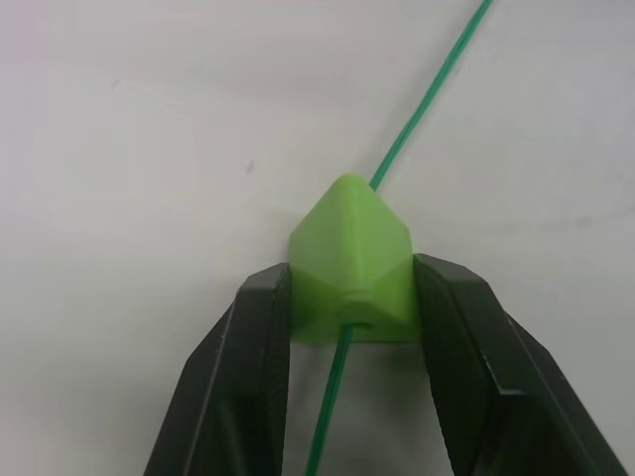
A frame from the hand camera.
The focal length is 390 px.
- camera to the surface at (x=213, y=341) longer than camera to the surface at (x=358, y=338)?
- no
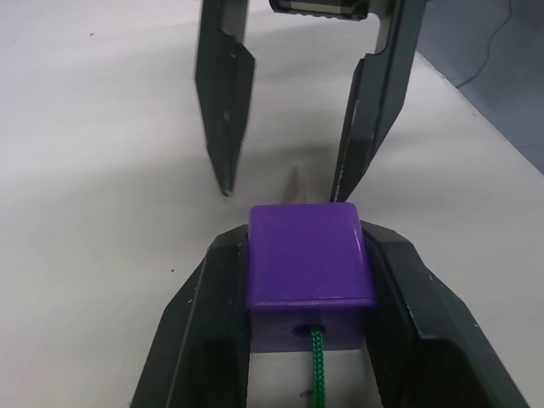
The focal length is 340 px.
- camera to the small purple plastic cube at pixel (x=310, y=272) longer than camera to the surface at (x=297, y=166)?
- no
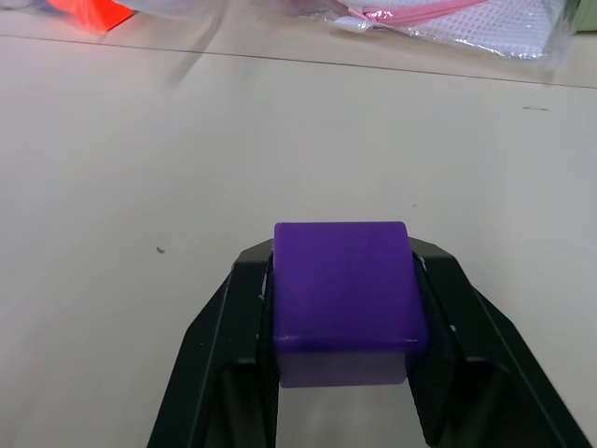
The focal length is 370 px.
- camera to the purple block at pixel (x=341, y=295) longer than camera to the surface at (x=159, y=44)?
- no
